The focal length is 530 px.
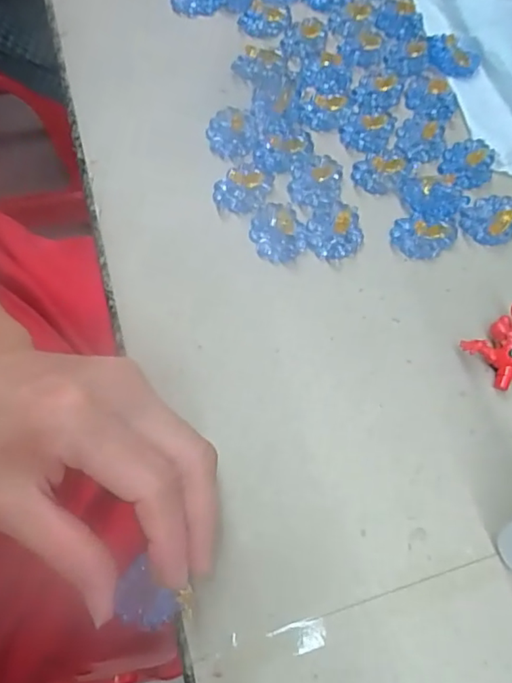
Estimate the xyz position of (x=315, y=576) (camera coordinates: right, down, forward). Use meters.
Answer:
(0.026, 0.102, 0.226)

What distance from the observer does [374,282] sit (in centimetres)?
29.0

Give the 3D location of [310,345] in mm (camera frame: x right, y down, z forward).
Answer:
(29, 2, 274)

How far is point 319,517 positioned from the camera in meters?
0.238

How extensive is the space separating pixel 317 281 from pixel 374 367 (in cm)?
5.8

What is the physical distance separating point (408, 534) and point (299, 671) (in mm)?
72

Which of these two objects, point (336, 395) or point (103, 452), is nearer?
point (103, 452)

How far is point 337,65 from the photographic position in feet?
1.156

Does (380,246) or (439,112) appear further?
(439,112)

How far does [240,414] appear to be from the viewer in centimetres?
25.9

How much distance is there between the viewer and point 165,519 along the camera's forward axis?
0.621ft

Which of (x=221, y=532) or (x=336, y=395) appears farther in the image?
(x=336, y=395)

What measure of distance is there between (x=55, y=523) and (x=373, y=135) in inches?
10.93

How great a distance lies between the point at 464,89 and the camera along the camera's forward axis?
346 millimetres

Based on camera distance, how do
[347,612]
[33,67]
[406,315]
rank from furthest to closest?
1. [33,67]
2. [406,315]
3. [347,612]

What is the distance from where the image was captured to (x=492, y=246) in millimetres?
296

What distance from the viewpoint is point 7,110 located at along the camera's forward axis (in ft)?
4.214

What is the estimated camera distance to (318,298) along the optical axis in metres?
0.285

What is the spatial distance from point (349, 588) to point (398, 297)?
0.487ft

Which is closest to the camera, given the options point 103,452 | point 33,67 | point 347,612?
point 103,452

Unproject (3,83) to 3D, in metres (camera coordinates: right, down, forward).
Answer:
(-0.401, -0.409, 0.859)

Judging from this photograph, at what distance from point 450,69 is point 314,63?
3.56 inches

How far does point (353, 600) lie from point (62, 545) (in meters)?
0.121
